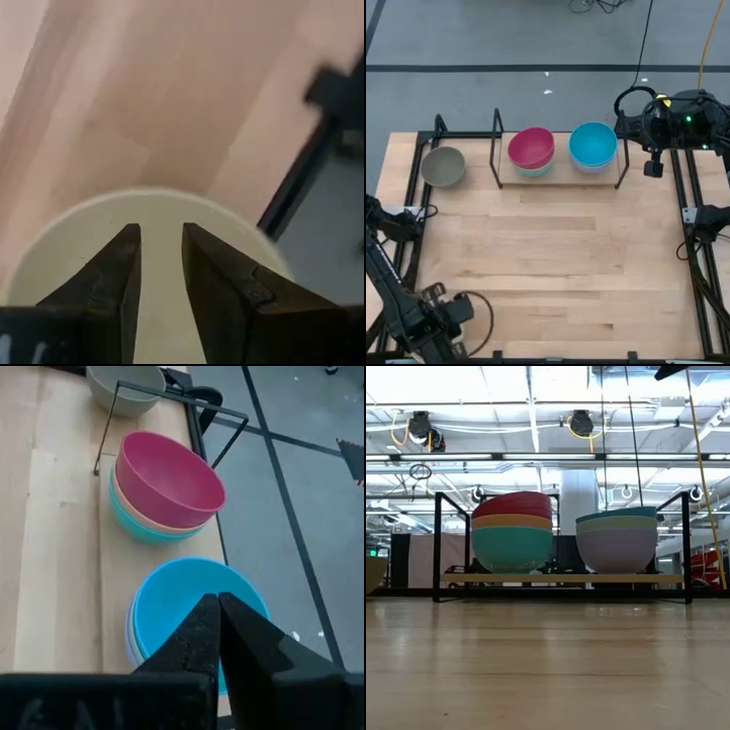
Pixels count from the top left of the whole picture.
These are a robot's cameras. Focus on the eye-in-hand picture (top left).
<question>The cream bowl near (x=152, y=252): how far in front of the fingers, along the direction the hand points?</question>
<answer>Around 9.8 cm.</answer>
